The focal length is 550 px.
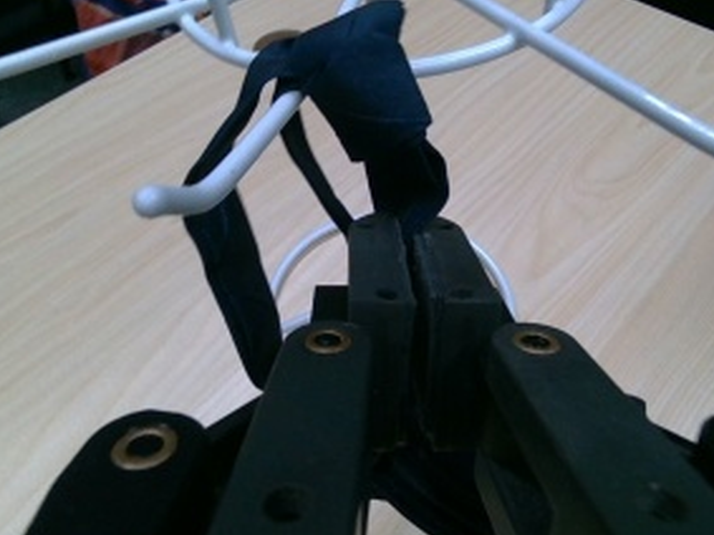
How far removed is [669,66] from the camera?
424 millimetres

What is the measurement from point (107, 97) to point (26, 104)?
1.164m

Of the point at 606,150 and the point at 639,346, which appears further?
the point at 606,150

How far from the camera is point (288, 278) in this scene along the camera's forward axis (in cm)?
31.9

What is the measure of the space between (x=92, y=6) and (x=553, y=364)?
0.974 metres

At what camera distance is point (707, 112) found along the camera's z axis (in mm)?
392

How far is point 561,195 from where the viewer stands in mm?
349

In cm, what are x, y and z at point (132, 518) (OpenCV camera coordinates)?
(-2.2, 2.4, 5.3)

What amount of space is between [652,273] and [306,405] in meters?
0.307

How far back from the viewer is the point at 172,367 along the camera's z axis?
29.0 centimetres

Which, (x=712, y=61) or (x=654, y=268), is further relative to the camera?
(x=712, y=61)

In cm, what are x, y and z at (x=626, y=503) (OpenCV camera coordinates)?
(2.5, 2.2, 5.1)

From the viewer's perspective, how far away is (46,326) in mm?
306

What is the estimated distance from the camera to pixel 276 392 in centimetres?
6.6

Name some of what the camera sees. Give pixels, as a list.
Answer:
- lower-tier hook (220, 172)
- dark navy fabric band (372, 82)

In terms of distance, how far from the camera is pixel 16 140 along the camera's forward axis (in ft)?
1.296

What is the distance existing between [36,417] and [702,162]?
0.431 m

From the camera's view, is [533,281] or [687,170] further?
[687,170]
